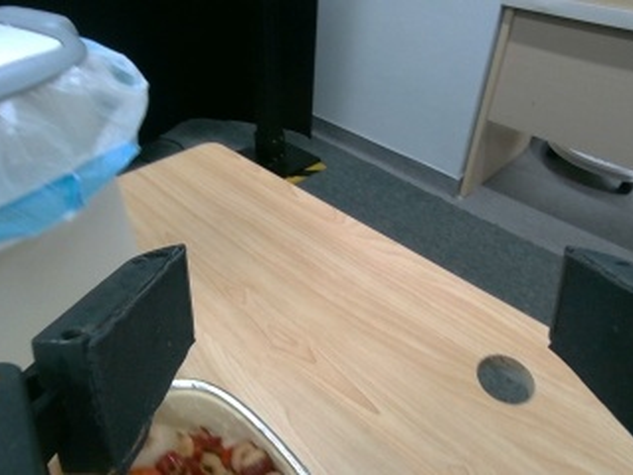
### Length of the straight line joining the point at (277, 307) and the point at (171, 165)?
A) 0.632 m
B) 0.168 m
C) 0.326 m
C)

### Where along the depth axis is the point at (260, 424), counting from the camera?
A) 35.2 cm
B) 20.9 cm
B)

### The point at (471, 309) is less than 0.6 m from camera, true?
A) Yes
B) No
A)

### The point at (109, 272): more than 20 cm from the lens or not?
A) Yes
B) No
A)

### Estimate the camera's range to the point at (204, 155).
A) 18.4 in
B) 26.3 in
B)

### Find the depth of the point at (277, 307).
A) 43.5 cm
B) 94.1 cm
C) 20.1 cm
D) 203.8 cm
A)

